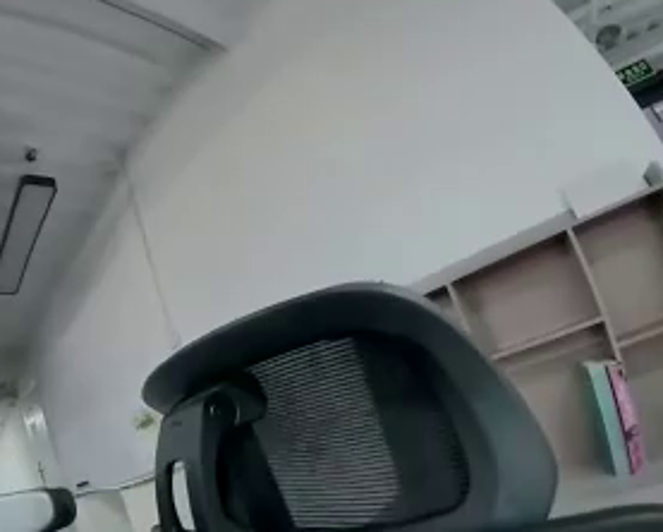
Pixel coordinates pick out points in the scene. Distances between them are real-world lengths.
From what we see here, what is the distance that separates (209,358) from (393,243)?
3.242 feet

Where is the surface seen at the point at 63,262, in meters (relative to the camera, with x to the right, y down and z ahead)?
(-2.116, -0.154, 2.487)

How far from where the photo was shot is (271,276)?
4.513ft

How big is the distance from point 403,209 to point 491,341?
1.515ft

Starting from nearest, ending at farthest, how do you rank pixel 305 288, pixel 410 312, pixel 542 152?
1. pixel 410 312
2. pixel 542 152
3. pixel 305 288

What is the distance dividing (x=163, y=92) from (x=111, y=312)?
1.324 m

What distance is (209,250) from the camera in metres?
1.570

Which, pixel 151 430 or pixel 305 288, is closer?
pixel 305 288

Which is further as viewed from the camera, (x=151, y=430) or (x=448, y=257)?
(x=151, y=430)

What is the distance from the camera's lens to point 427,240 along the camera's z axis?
1.103 m

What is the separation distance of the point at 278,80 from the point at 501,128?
2.827ft

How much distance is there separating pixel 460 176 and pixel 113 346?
80.26 inches

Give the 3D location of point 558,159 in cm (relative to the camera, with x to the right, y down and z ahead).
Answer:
(59.2, -30.3, 94.0)

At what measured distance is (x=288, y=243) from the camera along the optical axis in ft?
4.443

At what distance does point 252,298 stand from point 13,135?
1.640 meters

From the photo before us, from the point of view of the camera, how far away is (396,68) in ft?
3.954

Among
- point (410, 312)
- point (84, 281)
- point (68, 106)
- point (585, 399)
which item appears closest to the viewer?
point (410, 312)

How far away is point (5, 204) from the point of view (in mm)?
1850

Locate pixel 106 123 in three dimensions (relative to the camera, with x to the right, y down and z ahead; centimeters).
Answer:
(-120.6, -88.1, 185.5)

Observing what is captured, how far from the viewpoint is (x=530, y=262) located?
0.918m

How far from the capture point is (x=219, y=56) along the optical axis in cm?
167.3

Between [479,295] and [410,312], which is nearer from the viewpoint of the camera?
[410,312]

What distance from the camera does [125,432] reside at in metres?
1.818
